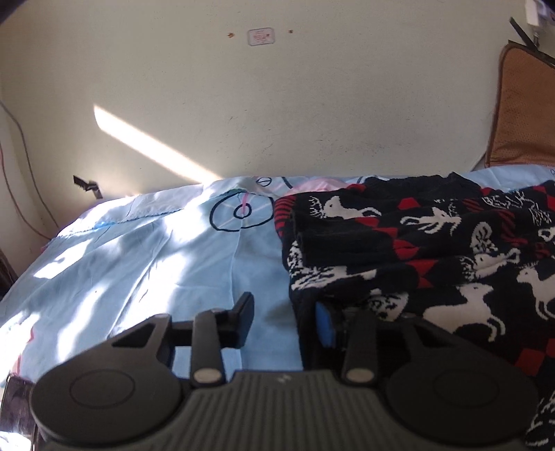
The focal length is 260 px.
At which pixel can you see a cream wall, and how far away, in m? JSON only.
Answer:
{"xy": [278, 104], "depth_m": 0.311}

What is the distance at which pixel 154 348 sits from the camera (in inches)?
2.62

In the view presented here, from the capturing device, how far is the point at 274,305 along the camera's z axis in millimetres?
174

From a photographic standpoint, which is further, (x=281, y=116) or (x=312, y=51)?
(x=281, y=116)

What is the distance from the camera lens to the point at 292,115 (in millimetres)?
320

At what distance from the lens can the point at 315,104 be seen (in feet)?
1.02

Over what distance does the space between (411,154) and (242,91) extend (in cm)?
26.0

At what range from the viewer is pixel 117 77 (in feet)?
0.88

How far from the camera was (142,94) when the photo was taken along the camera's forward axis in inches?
11.47

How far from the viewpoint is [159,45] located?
0.25 m

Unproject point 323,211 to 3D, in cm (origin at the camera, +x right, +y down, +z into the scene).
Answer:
(3.4, -2.3, 22.1)

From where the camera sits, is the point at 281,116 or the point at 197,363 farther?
the point at 281,116

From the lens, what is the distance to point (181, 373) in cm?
13.1

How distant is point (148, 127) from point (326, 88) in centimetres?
26.1

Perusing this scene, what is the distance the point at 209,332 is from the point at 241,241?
0.17 metres

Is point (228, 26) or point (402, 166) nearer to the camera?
point (228, 26)

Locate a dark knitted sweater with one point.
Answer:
(416,250)

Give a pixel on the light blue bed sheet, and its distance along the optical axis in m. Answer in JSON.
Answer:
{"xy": [139, 271], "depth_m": 0.224}

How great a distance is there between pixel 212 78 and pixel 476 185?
14.51 inches

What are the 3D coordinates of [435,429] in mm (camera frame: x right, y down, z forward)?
(33, 41, 37)
